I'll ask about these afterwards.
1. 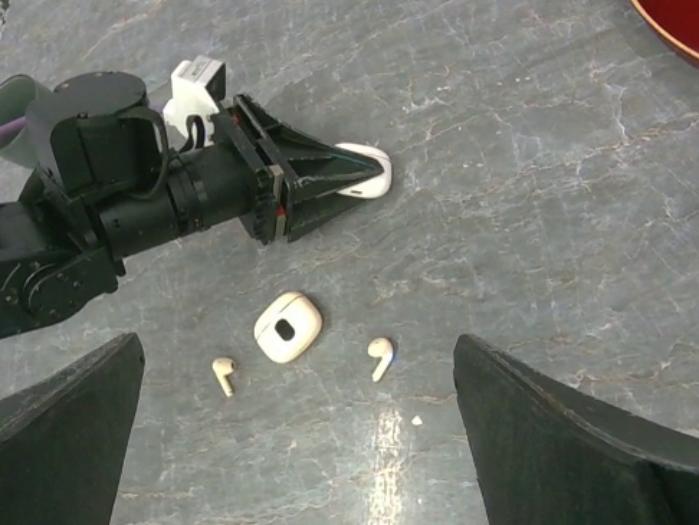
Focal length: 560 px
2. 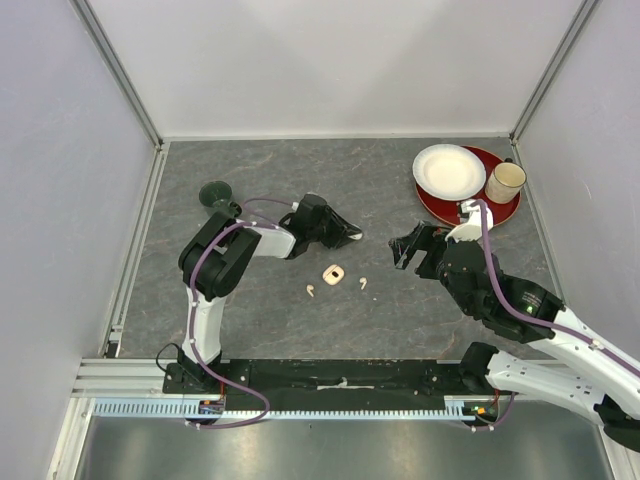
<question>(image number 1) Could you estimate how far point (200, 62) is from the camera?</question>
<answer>Roughly 0.438 metres.</answer>
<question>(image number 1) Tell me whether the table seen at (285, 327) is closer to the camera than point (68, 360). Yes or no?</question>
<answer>Yes.</answer>
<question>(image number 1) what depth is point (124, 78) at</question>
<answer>Roughly 0.330 metres.</answer>
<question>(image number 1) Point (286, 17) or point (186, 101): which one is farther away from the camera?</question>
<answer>Point (286, 17).</answer>
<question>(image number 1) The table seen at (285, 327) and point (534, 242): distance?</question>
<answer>Roughly 0.191 metres.</answer>
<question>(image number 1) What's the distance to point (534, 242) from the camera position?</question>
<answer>Roughly 0.401 metres.</answer>
